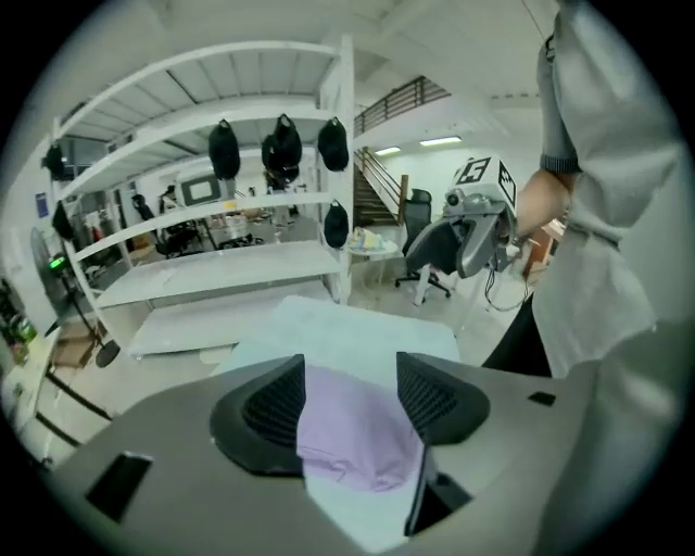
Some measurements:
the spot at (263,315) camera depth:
1.20 m
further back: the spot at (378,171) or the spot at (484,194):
the spot at (378,171)
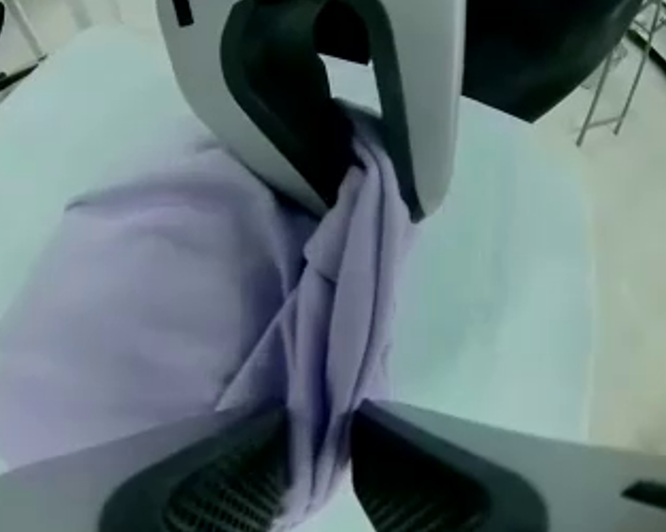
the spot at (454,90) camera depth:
0.08 m
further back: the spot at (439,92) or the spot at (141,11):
the spot at (141,11)
